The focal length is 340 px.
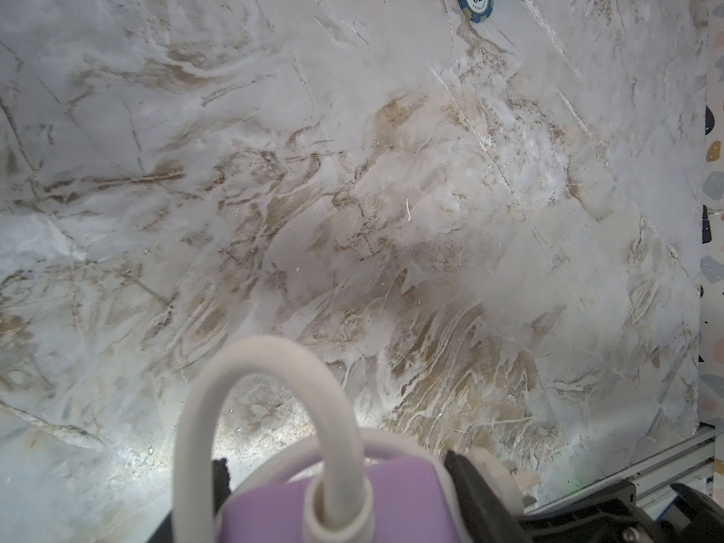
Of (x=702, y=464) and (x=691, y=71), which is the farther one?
(x=702, y=464)

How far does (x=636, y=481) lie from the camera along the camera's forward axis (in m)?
0.47

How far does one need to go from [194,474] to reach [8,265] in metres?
0.21

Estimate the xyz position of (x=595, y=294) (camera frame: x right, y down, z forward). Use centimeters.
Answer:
(27.2, 2.7, 42.2)

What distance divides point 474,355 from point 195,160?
29.2 cm

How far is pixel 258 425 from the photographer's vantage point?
0.816 feet

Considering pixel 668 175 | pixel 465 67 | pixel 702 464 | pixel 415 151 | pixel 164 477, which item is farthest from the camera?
pixel 702 464

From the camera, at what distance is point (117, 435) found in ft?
0.69

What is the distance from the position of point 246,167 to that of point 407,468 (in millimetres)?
221

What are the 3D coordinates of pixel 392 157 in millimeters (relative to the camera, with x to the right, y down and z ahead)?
(24, -89, 295)

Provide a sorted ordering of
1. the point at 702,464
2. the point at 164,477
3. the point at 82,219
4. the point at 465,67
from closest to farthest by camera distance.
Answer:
the point at 82,219 → the point at 164,477 → the point at 465,67 → the point at 702,464

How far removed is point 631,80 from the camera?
1.440ft

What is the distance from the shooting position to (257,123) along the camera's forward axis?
0.24m

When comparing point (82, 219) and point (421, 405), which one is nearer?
point (82, 219)

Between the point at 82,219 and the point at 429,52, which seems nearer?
the point at 82,219

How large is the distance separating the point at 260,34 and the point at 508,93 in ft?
0.79

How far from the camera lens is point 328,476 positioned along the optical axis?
0.200ft

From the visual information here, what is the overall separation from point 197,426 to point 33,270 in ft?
0.69

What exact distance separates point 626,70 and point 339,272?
0.43 m

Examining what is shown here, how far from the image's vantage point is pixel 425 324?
31.5 centimetres

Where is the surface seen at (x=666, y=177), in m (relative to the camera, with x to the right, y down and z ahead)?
(0.395, -0.114, 0.479)

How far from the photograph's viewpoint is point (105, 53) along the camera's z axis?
8.02 inches

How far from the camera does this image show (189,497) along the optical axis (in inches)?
2.42
